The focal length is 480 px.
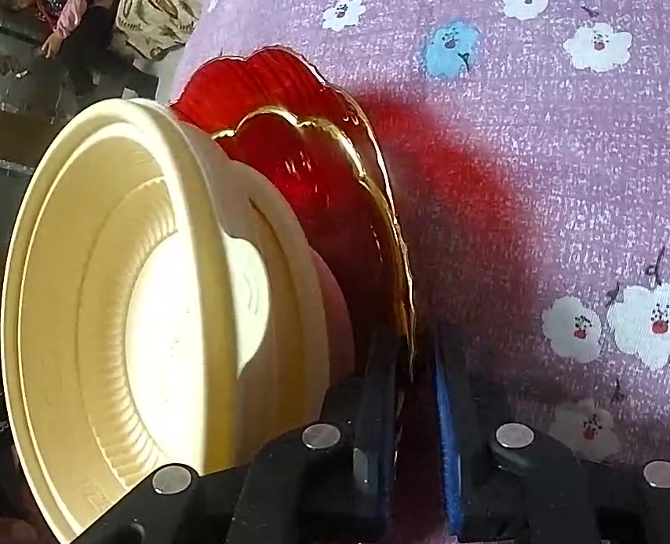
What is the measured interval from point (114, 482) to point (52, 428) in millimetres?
33

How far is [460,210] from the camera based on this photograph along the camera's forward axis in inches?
5.87

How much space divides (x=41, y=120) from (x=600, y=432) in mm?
3157

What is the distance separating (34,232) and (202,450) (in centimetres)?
13.1

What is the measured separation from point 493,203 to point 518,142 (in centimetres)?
2.1

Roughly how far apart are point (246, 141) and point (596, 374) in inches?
5.47

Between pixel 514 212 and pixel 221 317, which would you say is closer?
pixel 221 317

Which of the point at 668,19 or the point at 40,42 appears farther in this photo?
the point at 40,42

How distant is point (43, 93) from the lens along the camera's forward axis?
244.9cm

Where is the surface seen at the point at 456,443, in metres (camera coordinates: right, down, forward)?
(0.020, 0.031, 0.079)

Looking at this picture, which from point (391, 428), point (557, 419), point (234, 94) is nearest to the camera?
point (391, 428)

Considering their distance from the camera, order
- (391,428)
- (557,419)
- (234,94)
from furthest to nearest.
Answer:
(234,94), (557,419), (391,428)

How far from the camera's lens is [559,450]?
72 millimetres

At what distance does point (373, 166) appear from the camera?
135 mm

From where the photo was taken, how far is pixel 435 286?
0.494 ft

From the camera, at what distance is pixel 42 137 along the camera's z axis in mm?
2499

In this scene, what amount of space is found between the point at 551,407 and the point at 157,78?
2642mm

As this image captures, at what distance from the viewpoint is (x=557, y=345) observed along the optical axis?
124 millimetres

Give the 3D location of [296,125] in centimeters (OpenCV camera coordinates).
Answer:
(-1.3, -4.7, 15.2)

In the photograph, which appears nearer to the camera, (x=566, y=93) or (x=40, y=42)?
(x=566, y=93)

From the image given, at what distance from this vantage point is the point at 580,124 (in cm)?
12.5

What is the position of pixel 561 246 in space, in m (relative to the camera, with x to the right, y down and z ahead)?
(0.065, -0.006, 0.128)

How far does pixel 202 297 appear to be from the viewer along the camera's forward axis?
3.63 inches
